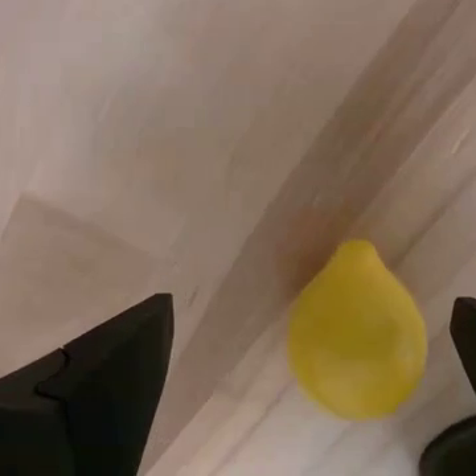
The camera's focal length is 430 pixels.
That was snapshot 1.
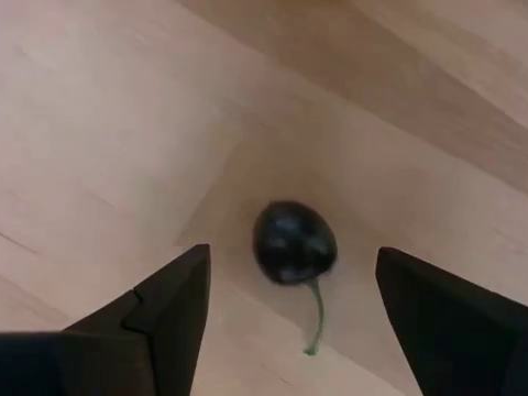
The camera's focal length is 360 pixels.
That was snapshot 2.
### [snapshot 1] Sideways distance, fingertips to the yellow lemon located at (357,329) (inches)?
Measured left/right from the fingertips, the yellow lemon located at (357,329) sits 0.6 inches to the right.

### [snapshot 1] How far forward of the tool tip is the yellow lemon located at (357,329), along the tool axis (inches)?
The along-axis distance from the fingertips to the yellow lemon located at (357,329) works out to 0.5 inches.

